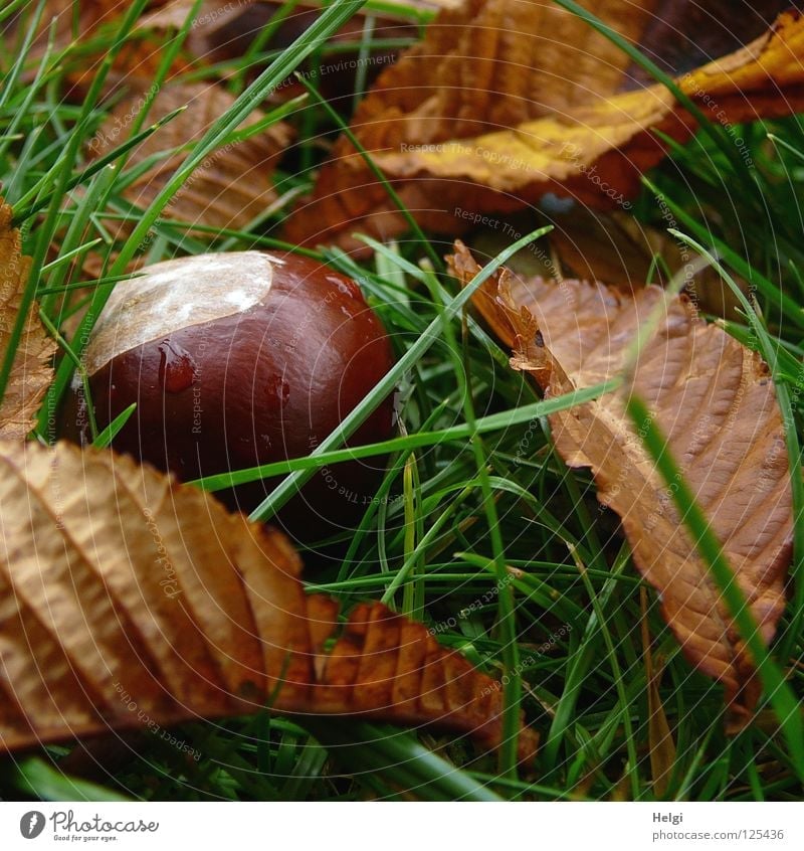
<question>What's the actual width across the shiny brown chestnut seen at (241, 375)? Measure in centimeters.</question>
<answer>Around 3.2 cm.</answer>
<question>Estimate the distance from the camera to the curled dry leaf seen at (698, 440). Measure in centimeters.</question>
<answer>Around 13.9 cm.</answer>
